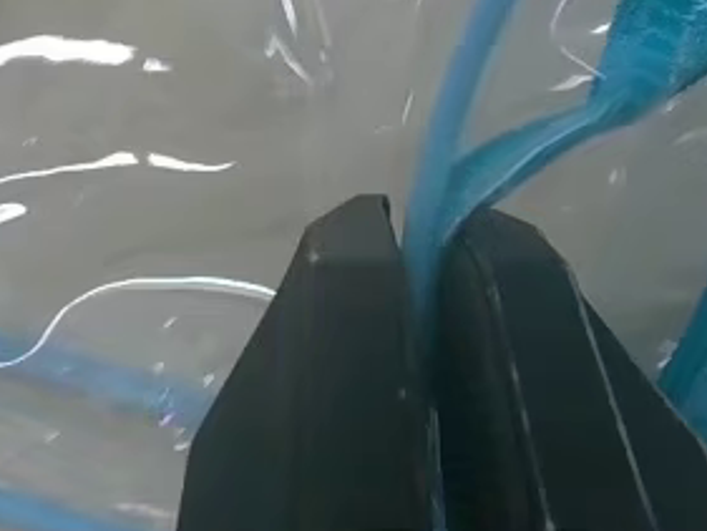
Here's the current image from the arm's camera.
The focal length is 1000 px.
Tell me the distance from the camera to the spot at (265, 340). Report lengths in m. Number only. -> 0.075
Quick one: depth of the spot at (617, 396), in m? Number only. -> 0.069
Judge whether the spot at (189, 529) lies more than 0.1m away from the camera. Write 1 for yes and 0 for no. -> 0
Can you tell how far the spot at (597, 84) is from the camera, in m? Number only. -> 0.097
